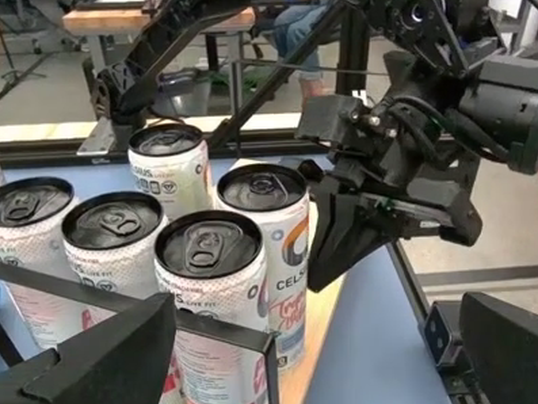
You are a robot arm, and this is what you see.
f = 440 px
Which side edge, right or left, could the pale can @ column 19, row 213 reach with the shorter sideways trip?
Left.
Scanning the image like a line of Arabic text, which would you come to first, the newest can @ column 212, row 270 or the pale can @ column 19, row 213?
The newest can.
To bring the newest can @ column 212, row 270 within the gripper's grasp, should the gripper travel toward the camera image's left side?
Yes.
